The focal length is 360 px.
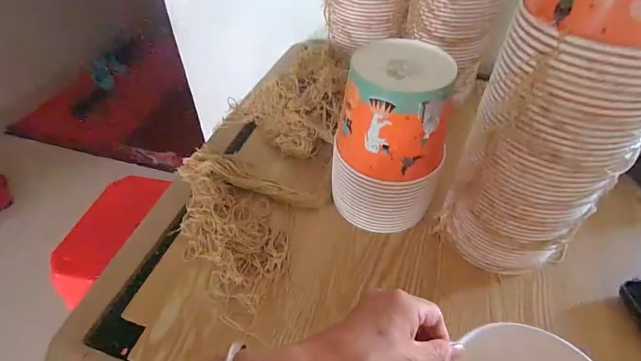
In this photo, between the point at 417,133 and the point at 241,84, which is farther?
the point at 241,84

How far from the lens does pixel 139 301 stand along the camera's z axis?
496 millimetres

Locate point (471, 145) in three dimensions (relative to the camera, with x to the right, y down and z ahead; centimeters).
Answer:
(19.4, -4.4, 46.5)

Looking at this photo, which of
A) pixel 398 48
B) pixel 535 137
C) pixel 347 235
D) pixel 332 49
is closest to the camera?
pixel 535 137

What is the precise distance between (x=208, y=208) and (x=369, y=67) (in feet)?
1.038

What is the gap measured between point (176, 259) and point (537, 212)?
483mm

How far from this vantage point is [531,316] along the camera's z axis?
47.8 cm

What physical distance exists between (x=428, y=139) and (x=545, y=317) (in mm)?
281

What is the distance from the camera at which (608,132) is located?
33.6cm

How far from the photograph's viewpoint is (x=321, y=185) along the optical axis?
2.027 ft

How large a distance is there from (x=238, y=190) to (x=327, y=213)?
14.9cm

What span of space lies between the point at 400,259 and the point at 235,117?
467 mm

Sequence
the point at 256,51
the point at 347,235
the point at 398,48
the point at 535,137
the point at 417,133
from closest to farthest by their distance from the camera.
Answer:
the point at 535,137
the point at 417,133
the point at 398,48
the point at 347,235
the point at 256,51

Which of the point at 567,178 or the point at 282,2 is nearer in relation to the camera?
the point at 567,178

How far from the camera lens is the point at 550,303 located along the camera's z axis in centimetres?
48.8

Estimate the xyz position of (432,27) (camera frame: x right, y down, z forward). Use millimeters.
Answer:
(208, -285, 675)

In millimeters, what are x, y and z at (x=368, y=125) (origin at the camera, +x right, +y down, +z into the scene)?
(60, -68, 452)

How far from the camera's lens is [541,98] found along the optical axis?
1.115ft

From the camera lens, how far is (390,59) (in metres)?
0.478

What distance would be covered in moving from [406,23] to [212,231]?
1.787ft

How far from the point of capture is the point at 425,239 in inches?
21.86

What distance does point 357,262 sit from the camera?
0.527 m

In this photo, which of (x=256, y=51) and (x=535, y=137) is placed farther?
(x=256, y=51)
